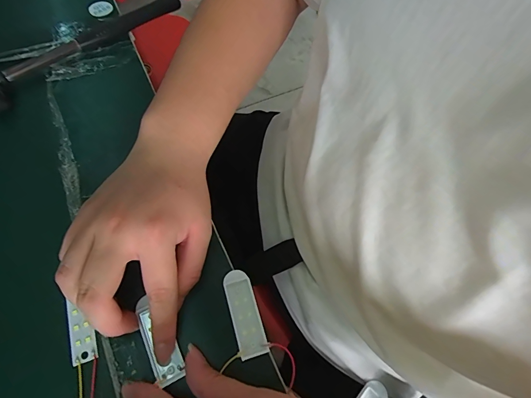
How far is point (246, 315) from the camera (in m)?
0.245
